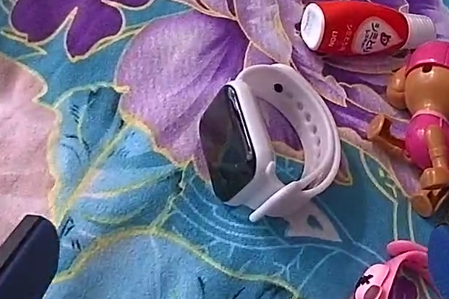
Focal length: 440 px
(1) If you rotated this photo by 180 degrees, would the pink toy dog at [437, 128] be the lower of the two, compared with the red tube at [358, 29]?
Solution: no
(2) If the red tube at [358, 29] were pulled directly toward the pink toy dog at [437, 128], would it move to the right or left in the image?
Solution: right
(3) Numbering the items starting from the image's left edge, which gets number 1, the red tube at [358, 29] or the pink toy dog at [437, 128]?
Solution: the red tube
